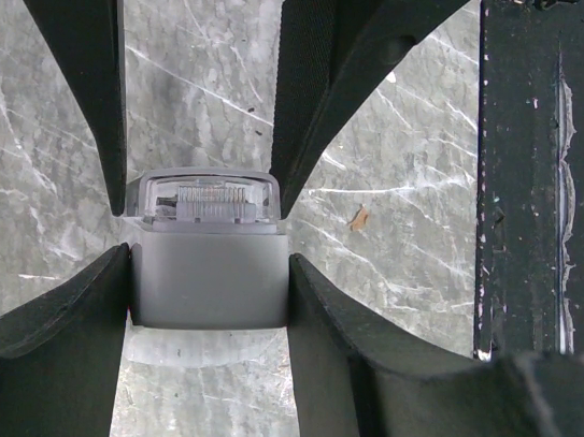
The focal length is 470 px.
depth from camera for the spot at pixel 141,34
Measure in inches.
Approximately 12.4in
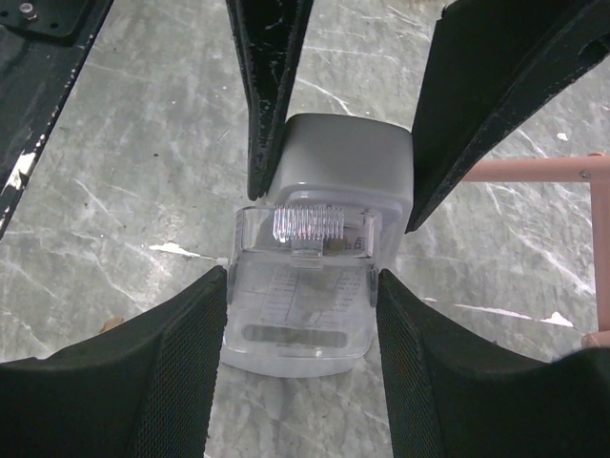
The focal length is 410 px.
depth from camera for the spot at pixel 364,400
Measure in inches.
Approximately 11.1in
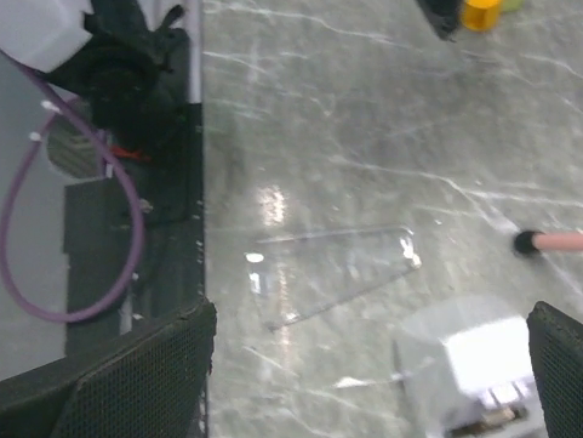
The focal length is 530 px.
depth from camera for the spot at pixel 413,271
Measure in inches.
Approximately 16.9in
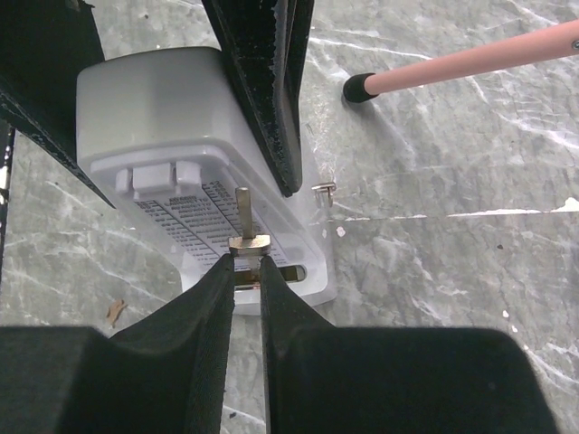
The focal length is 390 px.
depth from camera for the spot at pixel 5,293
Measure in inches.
Approximately 10.8in
